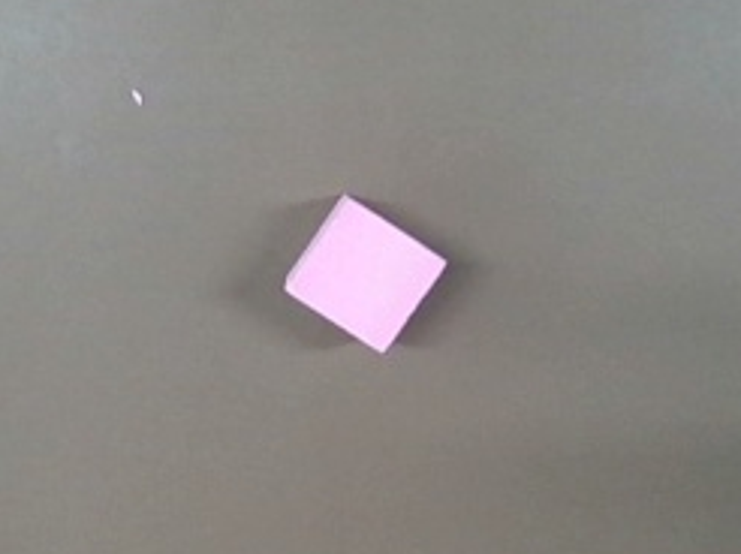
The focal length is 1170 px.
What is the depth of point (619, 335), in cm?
67.0
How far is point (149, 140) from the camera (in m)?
0.665
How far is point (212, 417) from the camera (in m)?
0.688
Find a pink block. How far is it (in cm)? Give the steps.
Location: (362, 275)
Edges: (314, 241), (414, 307)
Apparent size = √((414 - 314)² + (307 - 241)²) = 120 px
Real size ≈ 6.3 cm
Depth = focal length × real size / apparent size = 1170 × 6.3 / 120 = 61.4 cm
